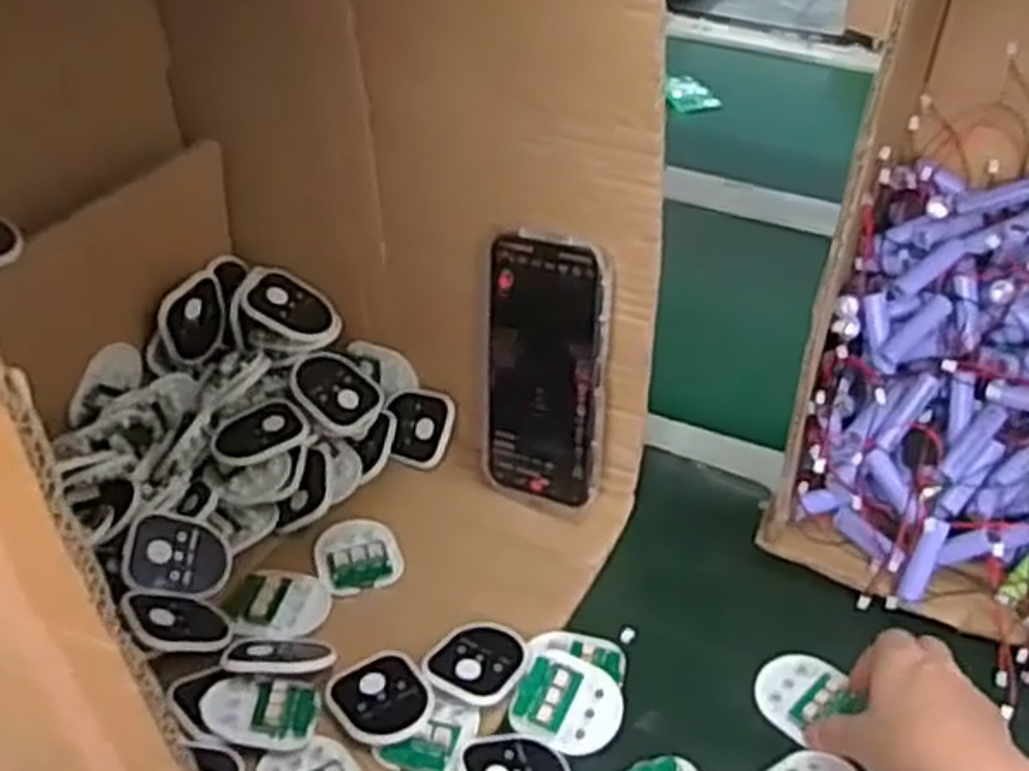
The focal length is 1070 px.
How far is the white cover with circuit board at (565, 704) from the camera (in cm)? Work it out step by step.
Edges: (517, 680), (620, 729)
True size ≈ 6.2 cm
Apparent size = √((620 − 517)² + (729 − 680)²) = 114 px
Distance = focal length × true size ÷ apparent size = 1070 × 6.2 ÷ 114 = 58.2 cm
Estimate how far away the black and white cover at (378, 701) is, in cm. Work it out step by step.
Edges: (338, 725), (424, 679)
True size ≈ 5.2 cm
Apparent size = √((424 − 338)² + (725 − 679)²) = 98 px
Distance = focal length × true size ÷ apparent size = 1070 × 5.2 ÷ 98 = 56.8 cm
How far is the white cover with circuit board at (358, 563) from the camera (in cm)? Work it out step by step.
Edges: (313, 560), (404, 560)
True size ≈ 5.6 cm
Apparent size = 404 − 313 = 91 px
Distance = focal length × true size ÷ apparent size = 1070 × 5.6 ÷ 91 = 65.8 cm
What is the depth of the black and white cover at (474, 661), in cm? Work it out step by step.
Edges: (434, 648), (513, 687)
True size ≈ 4.8 cm
Apparent size = √((513 − 434)² + (687 − 648)²) = 88 px
Distance = focal length × true size ÷ apparent size = 1070 × 4.8 ÷ 88 = 58.4 cm
